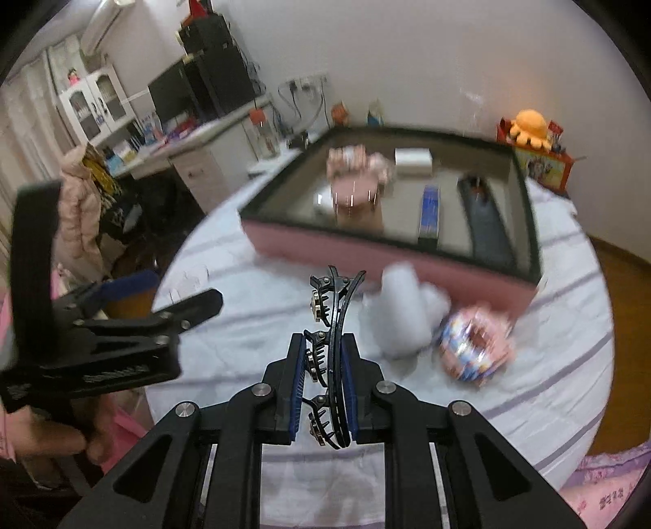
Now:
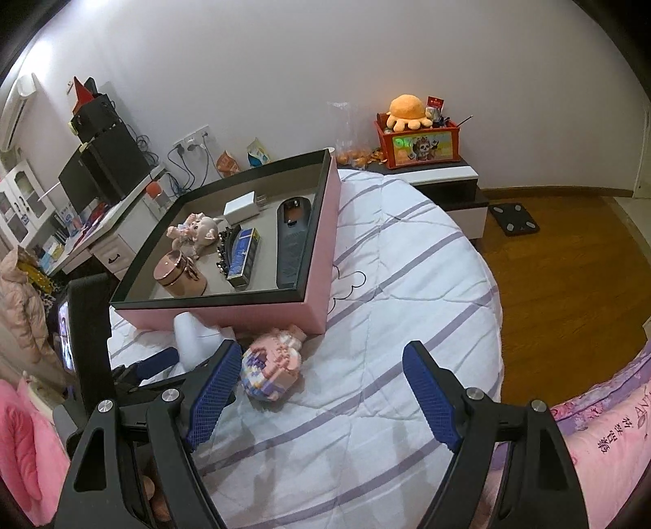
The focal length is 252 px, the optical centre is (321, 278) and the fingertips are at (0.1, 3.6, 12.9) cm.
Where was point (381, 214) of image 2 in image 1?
[551, 227]
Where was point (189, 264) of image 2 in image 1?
[376, 201]
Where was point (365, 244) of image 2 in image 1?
[544, 250]
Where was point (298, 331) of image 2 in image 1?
[512, 315]
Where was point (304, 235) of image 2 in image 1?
[496, 218]
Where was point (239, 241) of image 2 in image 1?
[424, 197]
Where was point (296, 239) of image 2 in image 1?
[490, 219]
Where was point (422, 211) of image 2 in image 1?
[580, 239]
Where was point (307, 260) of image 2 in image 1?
[525, 248]
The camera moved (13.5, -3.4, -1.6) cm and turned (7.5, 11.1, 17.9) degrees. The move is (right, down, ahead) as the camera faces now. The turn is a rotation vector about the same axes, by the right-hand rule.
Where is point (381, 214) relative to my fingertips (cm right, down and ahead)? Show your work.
In image 1: (551, 227)
Lens distortion: too large to triangulate
Depth: about 27.2 cm
Right of the camera: about 6.9 cm
Down from the camera: about -7.2 cm
Offset = (right, down, depth) - fingertips = (6.9, -7.2, 27.2) - (0.1, 3.6, 12.9) = (6.8, -10.8, 14.3) cm
Is that point where the fingertips would close? no
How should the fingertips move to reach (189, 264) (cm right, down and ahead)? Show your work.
In image 1: (376, 201)
Lens distortion: too large to triangulate
Depth: about 25.8 cm
Right of the camera: about -14.9 cm
Down from the camera: about -1.7 cm
Offset = (right, down, depth) - fingertips = (-14.9, -1.7, 25.8) - (0.1, 3.6, 12.9) = (-15.0, -5.3, 12.9) cm
Is that point where the fingertips would close? no
